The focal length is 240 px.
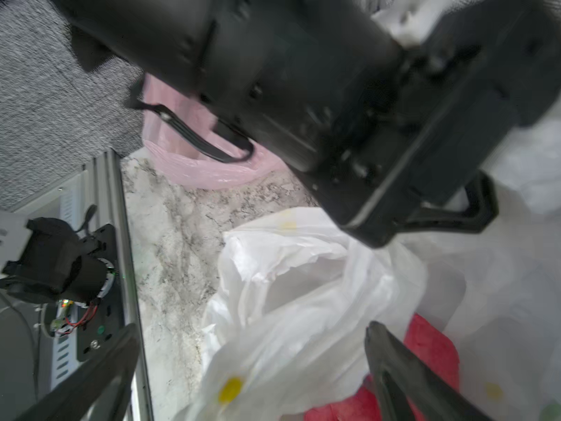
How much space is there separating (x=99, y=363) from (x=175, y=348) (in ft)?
0.920

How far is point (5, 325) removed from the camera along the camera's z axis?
0.351 meters

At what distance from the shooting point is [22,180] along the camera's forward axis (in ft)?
1.530

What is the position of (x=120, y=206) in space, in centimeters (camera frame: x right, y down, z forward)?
(-32.1, -0.7, 43.5)

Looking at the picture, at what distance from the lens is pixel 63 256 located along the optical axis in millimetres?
267

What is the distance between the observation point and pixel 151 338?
313 millimetres

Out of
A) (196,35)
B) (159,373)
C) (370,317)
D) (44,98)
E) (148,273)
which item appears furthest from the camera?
(44,98)

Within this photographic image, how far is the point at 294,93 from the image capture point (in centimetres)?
7.8

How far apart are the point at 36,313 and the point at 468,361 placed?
602 millimetres

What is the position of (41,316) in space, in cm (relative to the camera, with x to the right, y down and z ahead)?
(-39.3, 16.3, 34.7)

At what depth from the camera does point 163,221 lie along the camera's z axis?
15.83 inches

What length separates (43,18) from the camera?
13.36 inches

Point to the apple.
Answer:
[432,350]

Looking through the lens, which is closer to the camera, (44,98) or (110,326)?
(110,326)

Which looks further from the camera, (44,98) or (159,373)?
(44,98)

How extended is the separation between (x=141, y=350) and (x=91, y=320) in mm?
99

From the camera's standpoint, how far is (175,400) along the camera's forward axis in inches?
10.87

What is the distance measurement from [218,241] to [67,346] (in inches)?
10.48
